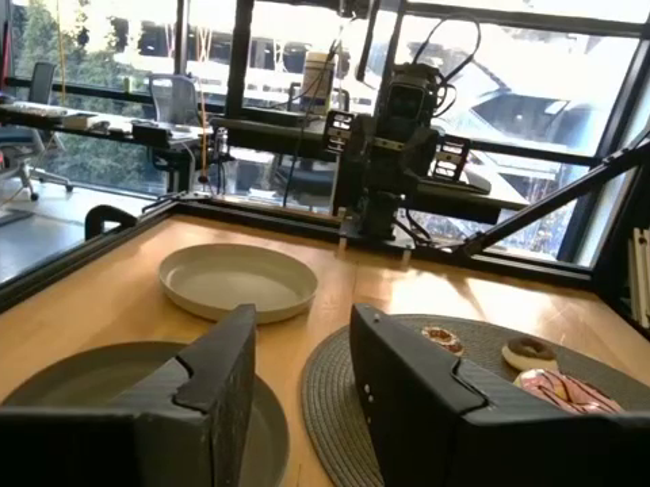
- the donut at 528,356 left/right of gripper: Right.
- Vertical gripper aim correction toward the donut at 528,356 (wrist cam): Down.
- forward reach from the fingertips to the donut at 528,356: 0.275m.
